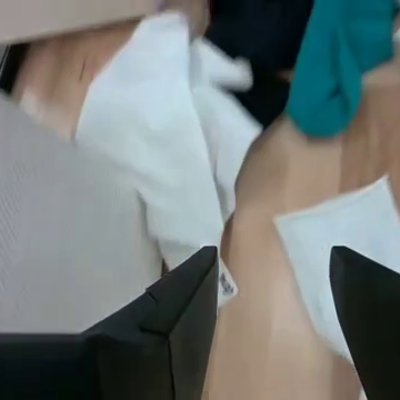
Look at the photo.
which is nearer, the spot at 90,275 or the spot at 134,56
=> The spot at 90,275 sits closer.
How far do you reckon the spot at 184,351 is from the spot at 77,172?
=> I'd say 7.9 inches.
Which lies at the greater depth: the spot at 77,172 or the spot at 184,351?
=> The spot at 77,172 lies farther out.
